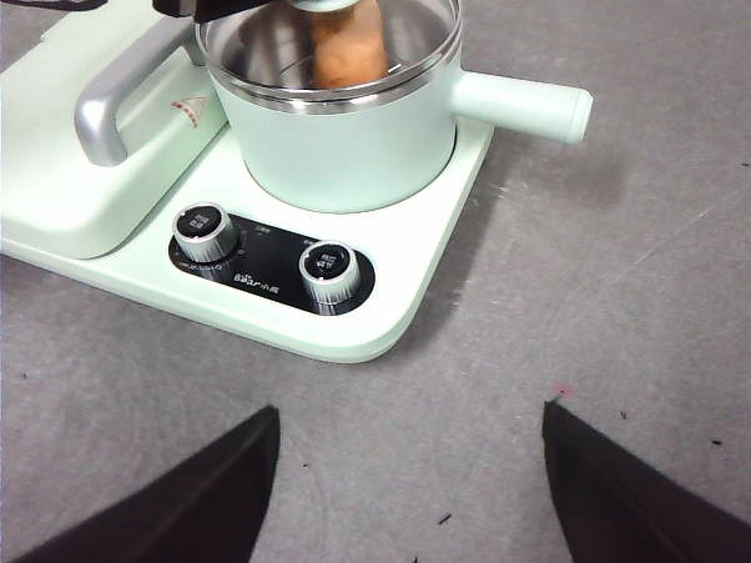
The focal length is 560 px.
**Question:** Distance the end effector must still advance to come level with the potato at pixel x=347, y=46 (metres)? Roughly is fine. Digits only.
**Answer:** 0.26

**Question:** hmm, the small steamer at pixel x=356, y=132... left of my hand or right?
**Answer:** left

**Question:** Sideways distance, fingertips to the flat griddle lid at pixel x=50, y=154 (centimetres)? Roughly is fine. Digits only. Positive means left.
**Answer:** 23

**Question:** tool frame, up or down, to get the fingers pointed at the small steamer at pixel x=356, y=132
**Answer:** up

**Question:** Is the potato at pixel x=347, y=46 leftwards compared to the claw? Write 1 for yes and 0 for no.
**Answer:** 1

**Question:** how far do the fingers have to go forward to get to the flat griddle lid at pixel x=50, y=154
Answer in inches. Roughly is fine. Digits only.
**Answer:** 10

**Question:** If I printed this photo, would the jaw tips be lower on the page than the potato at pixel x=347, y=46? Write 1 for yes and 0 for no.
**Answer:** 1

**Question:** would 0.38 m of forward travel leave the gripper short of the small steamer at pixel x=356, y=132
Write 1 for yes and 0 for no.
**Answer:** 0

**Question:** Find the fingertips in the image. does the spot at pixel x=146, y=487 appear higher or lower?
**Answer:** lower

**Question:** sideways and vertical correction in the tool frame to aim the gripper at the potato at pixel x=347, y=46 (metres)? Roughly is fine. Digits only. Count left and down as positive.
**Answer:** [0.04, -0.08]

